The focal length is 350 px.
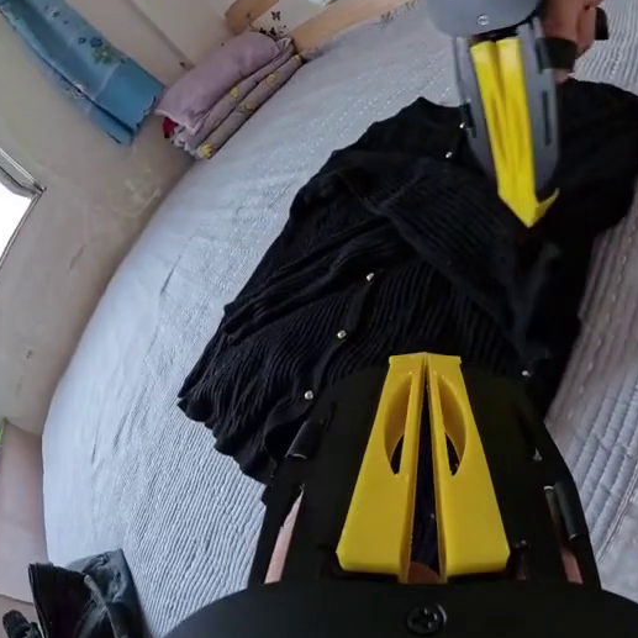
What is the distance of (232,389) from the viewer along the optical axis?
1.199 feet

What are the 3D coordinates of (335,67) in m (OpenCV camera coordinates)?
(-0.008, -0.837, 1.020)

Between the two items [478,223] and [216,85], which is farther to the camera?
[216,85]

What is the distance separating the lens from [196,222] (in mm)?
932

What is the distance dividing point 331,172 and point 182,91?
1.37m

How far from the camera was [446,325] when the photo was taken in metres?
0.23

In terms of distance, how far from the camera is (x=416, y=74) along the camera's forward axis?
22.73 inches

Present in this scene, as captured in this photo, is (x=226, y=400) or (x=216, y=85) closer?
(x=226, y=400)

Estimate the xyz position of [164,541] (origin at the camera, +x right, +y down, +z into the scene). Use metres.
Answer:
(-0.213, 0.261, 0.373)

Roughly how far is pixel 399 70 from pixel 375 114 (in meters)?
0.20

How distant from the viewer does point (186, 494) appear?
0.38 meters

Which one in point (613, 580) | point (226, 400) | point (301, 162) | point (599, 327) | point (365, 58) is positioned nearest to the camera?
point (613, 580)

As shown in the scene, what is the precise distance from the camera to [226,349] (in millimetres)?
435

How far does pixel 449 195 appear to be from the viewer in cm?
27.7

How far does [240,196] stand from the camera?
78.6 centimetres

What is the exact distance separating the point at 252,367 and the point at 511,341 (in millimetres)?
248

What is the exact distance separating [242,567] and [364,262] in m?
0.29

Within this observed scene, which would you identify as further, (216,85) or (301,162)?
(216,85)

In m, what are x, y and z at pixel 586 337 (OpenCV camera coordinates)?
(0.162, 0.009, 0.169)

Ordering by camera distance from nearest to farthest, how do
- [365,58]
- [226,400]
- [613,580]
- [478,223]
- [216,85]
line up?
1. [613,580]
2. [478,223]
3. [226,400]
4. [365,58]
5. [216,85]

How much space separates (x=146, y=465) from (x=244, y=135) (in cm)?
112.3

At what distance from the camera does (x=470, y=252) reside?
236 mm

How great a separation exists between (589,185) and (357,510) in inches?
10.32
